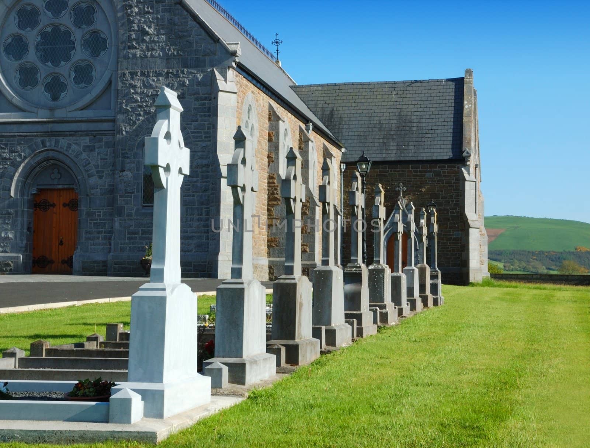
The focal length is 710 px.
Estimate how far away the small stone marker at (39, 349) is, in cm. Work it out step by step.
Opposite edges: (30, 345), (50, 345)
Real size across the view ≈ 22.5 cm
Size in the image = 50 - 30 = 20 px
Distance = focal length × real size / size in the image = 710 × 22.5 / 20 = 798.8 cm
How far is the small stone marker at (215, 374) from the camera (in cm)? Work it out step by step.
Opposite edges: (216, 361), (216, 388)
Real size across the view ≈ 26.8 cm
Size in the image = 388 - 361 = 27 px
Distance = focal length × real size / size in the image = 710 × 26.8 / 27 = 704.7 cm
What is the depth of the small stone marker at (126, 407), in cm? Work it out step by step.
Opposite edges: (125, 387), (125, 423)
Real size across the view ≈ 26.3 cm
Size in the image = 423 - 387 = 36 px
Distance = focal length × real size / size in the image = 710 × 26.3 / 36 = 518.7 cm
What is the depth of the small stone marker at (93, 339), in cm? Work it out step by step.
Opposite edges: (86, 336), (99, 344)
Real size across the view ≈ 19.7 cm
Size in the image = √((99 - 86)² + (344 - 336)²) = 15 px
Distance = focal length × real size / size in the image = 710 × 19.7 / 15 = 932.5 cm
